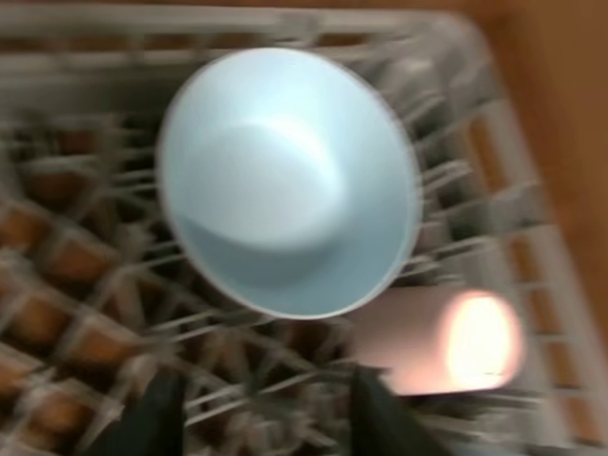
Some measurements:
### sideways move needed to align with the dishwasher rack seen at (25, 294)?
left by 14.0 cm

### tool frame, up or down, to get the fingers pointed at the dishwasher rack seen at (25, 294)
down

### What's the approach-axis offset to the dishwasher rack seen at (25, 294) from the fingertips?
about 14.1 cm

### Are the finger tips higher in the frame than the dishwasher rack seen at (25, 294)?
no

